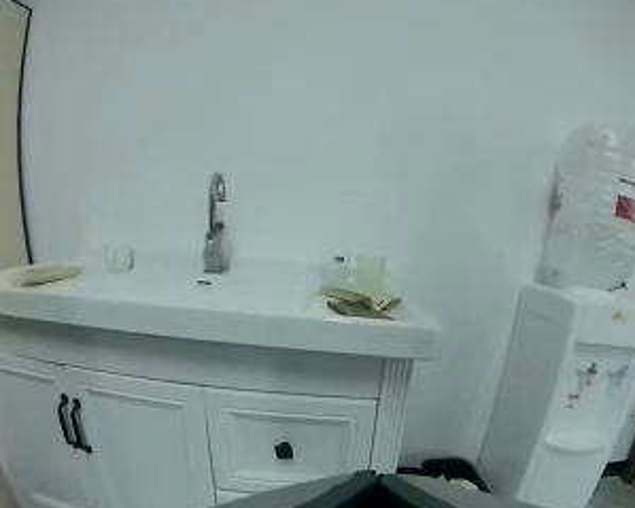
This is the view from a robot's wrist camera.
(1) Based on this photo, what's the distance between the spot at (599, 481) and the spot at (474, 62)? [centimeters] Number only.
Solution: 175.6
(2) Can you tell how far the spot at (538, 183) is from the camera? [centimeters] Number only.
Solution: 83.5
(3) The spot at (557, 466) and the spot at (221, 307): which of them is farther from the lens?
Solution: spot at (557, 466)
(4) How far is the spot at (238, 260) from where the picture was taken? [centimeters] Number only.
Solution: 91.1
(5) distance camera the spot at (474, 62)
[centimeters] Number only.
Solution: 83.3
